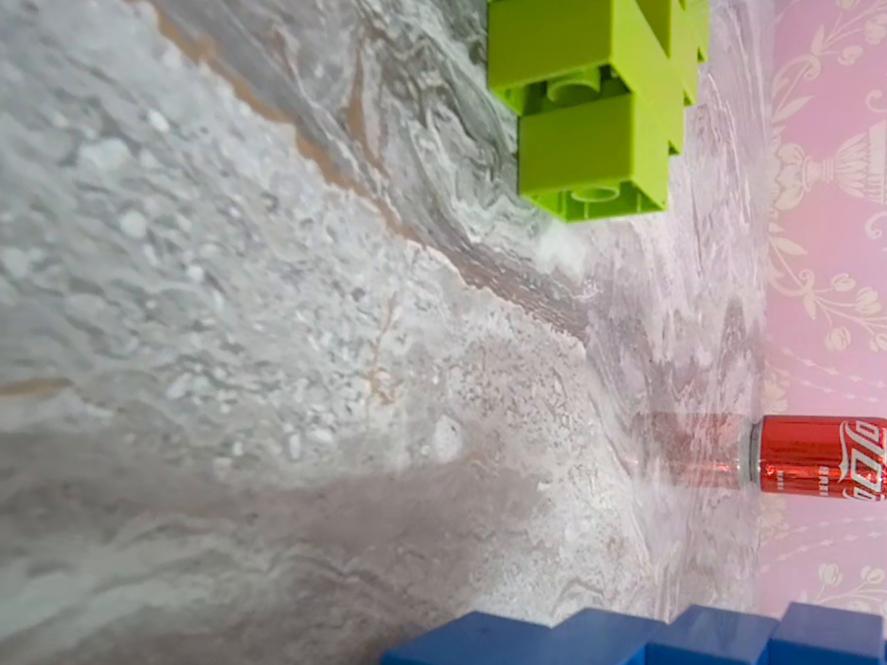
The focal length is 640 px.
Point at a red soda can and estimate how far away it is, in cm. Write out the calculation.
Pixel: (830, 456)
Opposite edges: (824, 497), (828, 417)
Span in pixels = sqrt((828 - 824)^2 + (497 - 417)^2) = 80 px
True span: about 6.3 cm
Distance from the camera = focal length * true span / span in pixels = 640 * 6.3 / 80 = 50.4 cm
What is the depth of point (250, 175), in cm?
9.5
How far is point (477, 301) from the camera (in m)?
0.152
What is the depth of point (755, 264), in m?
0.563
